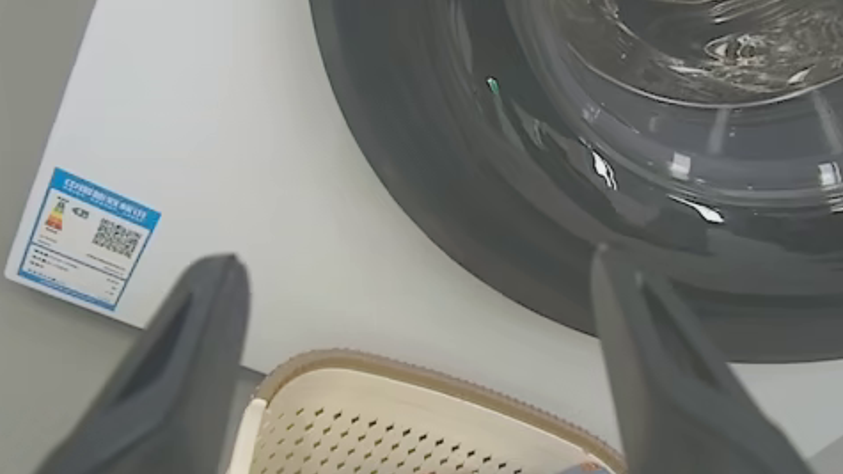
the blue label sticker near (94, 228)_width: 2.5 in
